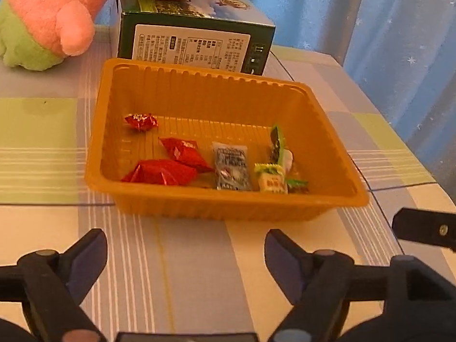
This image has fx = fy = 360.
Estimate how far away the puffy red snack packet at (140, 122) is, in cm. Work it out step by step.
Real size ≈ 3.5 cm
Opposite edges: (128, 123), (157, 121)
Size in pixels = sqrt((157 - 128)^2 + (123 - 121)^2) = 29 px
Distance from the camera = focal length * real size / size in pixels = 360 * 3.5 / 29 = 43.4 cm
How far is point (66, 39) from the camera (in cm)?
42.4
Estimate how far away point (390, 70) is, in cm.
79.7
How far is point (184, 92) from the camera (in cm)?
44.6
